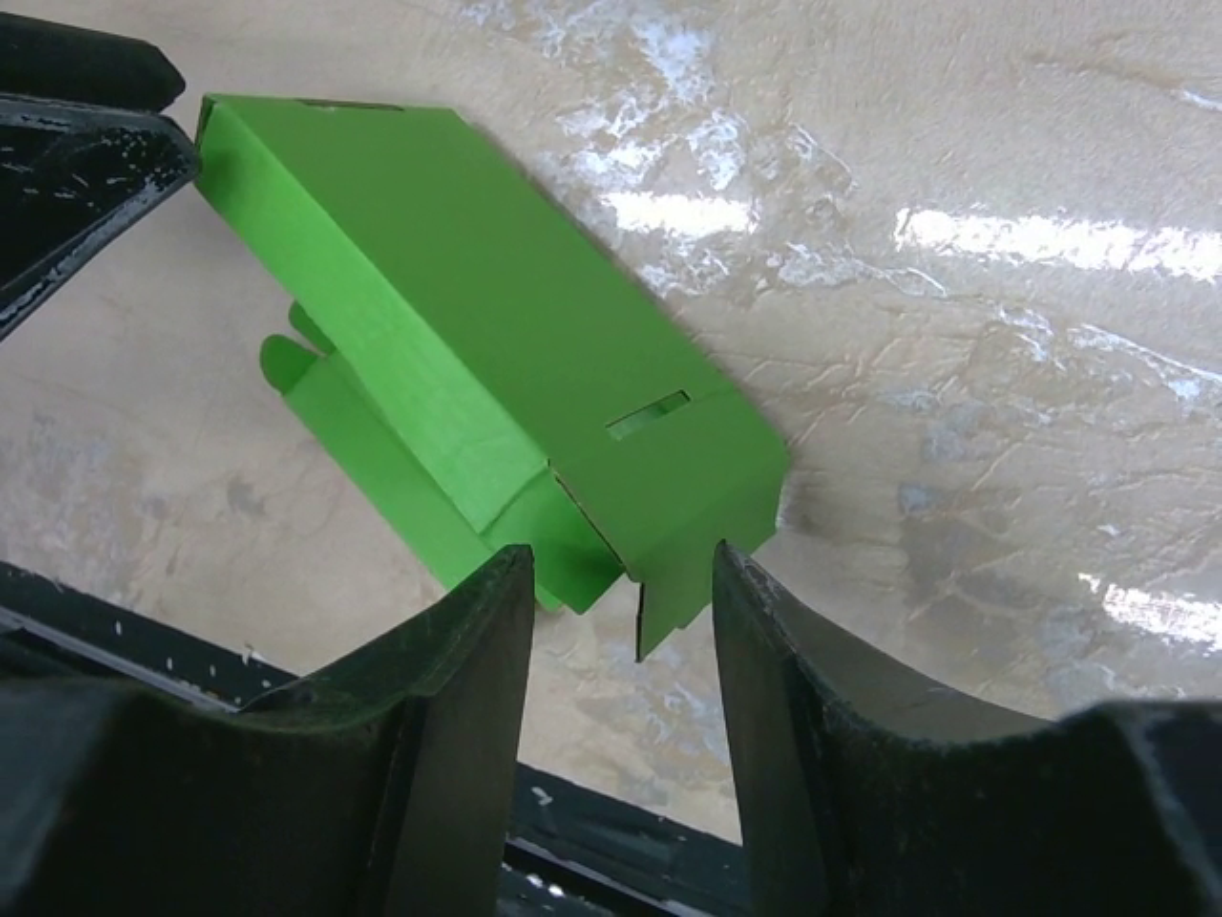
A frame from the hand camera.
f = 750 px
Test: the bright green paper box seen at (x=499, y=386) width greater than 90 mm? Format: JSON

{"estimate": true}

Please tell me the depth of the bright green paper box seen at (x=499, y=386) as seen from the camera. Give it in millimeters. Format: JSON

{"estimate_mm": 160}

